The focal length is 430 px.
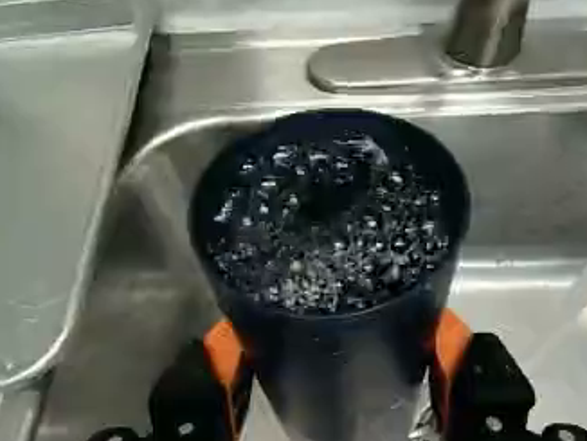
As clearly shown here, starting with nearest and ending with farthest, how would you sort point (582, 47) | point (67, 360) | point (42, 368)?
point (42, 368) → point (67, 360) → point (582, 47)

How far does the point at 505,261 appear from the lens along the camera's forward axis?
0.425 m

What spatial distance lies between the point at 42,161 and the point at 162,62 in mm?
123

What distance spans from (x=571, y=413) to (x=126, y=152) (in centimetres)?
44.4

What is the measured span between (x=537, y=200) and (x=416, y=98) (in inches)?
5.98

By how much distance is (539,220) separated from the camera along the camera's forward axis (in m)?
0.385

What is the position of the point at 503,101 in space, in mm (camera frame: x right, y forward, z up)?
(157, 312, 89)

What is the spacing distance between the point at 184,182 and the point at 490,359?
0.887ft

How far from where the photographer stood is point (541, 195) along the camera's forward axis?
36.2 cm

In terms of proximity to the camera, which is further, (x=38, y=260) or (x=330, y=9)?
(x=330, y=9)

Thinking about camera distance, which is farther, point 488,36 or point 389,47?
point 389,47

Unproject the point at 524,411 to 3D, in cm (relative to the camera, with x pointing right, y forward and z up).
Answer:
(6.6, 11.5, -5.5)

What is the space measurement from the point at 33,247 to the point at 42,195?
46 millimetres

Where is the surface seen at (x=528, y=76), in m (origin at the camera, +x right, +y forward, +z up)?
(0.179, 0.315, 0.110)

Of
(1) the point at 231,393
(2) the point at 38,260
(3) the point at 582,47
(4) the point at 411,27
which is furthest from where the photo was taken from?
(4) the point at 411,27

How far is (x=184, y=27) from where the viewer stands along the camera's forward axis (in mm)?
398

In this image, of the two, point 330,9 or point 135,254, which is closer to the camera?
point 135,254

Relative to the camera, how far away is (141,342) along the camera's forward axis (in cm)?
31.7

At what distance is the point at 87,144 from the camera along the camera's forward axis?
34.6 centimetres

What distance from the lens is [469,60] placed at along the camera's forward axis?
0.313 m

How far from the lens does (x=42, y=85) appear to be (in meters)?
0.399

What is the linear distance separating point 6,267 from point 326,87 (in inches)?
9.97

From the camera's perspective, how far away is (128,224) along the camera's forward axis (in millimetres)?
304
